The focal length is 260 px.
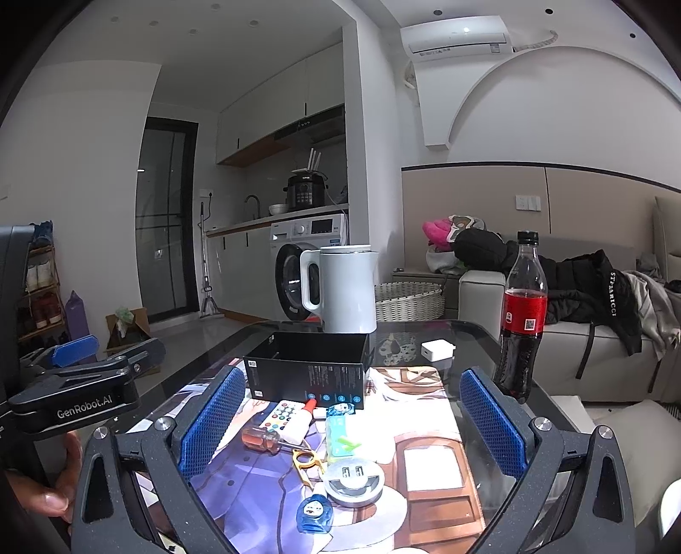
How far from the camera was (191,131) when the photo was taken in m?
2.020

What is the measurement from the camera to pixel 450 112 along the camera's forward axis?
1.413m

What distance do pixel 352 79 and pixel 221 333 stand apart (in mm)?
2161

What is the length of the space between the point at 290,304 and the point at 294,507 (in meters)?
1.507

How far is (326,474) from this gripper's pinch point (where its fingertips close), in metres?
0.158

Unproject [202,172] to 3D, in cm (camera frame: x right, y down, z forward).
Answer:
(-162.3, -132.6, 226.3)

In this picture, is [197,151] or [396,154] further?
[197,151]

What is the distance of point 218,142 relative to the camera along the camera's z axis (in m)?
2.308

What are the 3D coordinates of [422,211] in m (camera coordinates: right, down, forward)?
(0.492, -0.590, 1.723)

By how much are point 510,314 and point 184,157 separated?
9.971ft

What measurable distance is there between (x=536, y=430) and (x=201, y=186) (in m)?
3.041

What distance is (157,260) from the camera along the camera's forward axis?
2018mm

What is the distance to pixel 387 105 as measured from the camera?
149.5cm

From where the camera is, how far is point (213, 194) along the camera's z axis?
7.936 feet

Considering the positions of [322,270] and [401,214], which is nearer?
[322,270]

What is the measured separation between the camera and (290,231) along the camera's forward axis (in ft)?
5.289

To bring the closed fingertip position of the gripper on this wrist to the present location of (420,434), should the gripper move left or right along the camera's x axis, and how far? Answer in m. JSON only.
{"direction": "right", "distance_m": 0.083}

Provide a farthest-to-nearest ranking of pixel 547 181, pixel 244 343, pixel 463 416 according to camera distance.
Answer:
pixel 547 181
pixel 244 343
pixel 463 416

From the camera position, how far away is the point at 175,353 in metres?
1.562

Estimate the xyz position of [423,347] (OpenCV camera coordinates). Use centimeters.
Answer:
(14.5, 10.7, 51.5)

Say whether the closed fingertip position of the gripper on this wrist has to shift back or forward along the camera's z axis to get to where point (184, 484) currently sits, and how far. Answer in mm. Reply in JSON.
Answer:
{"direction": "back", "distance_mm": 86}

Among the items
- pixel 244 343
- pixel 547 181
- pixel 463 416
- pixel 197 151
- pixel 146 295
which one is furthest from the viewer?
pixel 197 151

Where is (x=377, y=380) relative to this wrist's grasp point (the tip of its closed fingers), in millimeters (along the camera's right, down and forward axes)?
(40, 107, 293)

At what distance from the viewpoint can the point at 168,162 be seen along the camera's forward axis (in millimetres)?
1920

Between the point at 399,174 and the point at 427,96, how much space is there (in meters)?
0.679

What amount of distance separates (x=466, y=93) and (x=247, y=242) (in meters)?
2.107

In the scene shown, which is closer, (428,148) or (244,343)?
(244,343)
